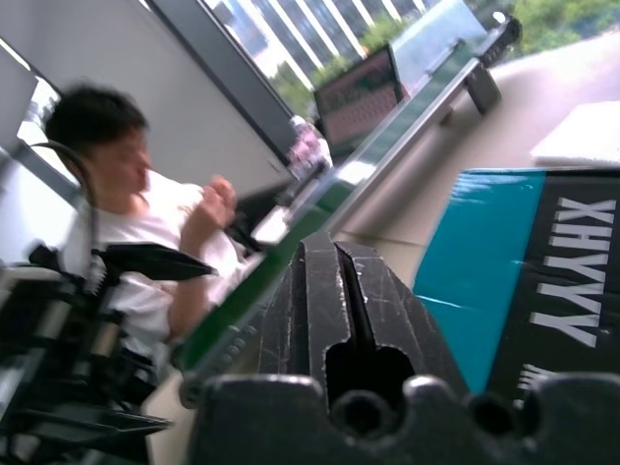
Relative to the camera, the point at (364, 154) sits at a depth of 0.50 meters.
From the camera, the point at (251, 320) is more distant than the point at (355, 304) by 0.34 meters.
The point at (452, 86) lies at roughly 0.49 meters from the camera.
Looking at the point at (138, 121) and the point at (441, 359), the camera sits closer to the point at (441, 359).
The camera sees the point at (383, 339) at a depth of 0.06 meters.
